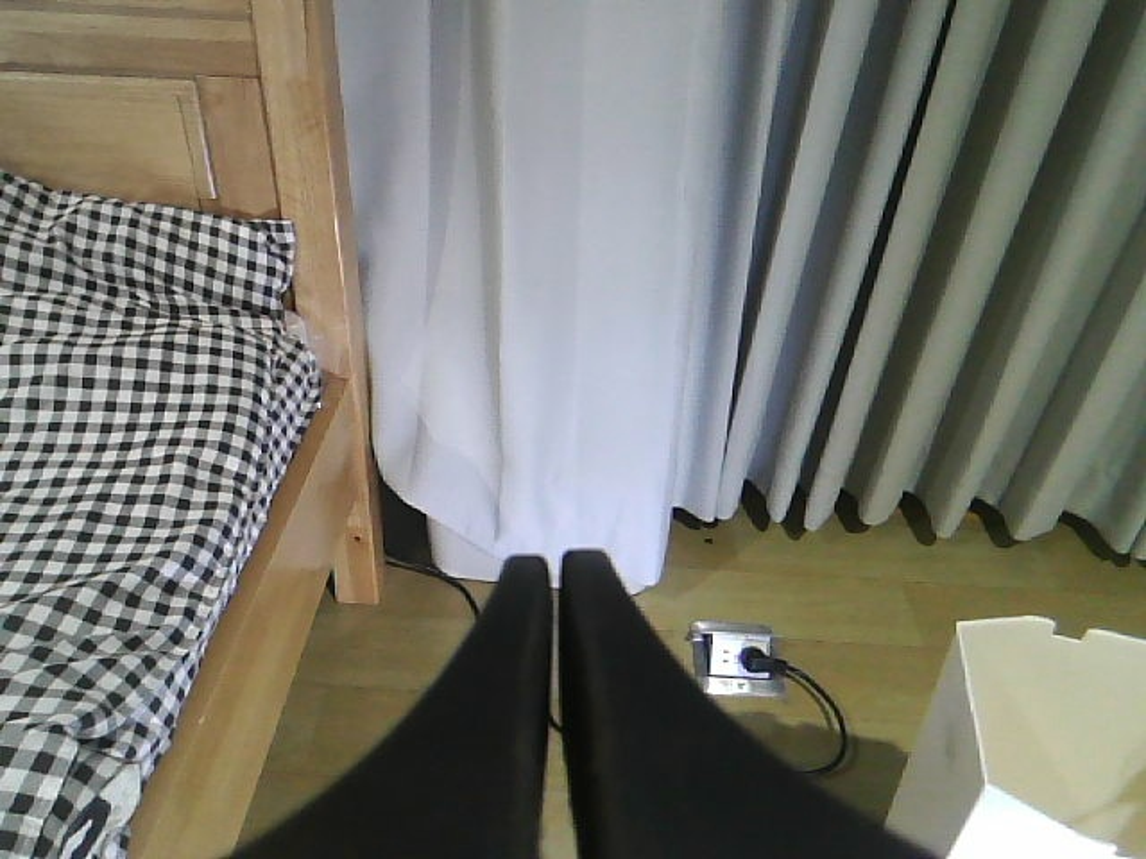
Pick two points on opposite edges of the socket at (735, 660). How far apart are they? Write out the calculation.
Actual size ≈ 9.9 cm
Opposite edges: (735, 623), (735, 695)
Apparent size = 695 - 623 = 72 px
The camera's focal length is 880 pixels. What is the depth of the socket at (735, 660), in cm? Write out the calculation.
Depth = focal length · actual size / apparent size = 880 · 9.9 / 72 = 121.0 cm
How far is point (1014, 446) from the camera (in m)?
1.42
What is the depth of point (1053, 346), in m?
1.29
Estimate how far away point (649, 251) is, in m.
1.07
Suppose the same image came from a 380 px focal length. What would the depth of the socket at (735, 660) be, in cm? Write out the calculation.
Depth = focal length · actual size / apparent size = 380 · 9.9 / 72 = 52.2 cm
